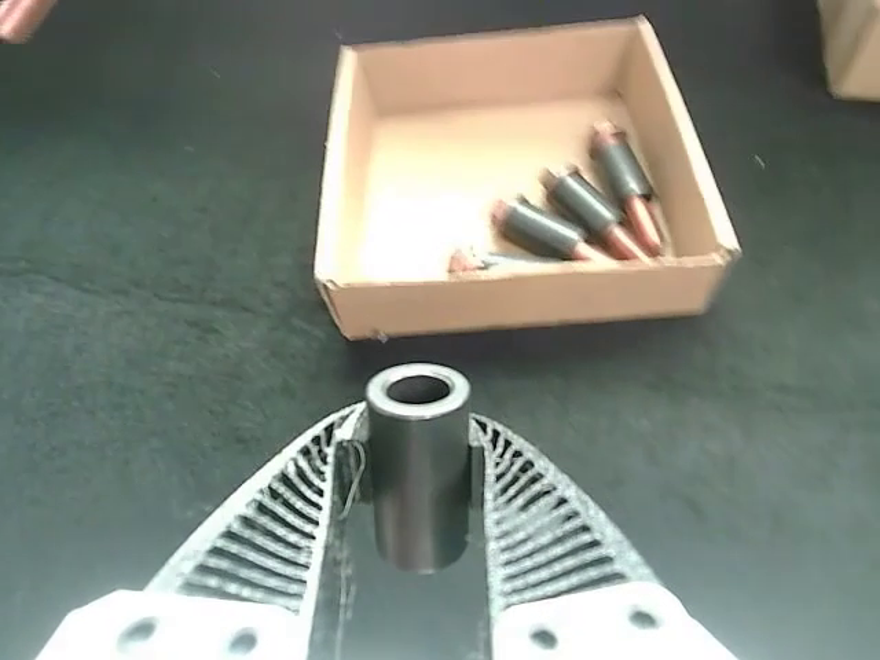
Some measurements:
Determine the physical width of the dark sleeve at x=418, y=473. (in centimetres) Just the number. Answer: 2.0
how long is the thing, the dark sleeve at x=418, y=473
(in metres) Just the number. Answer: 0.042
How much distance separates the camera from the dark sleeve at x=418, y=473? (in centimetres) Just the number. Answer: 11.5
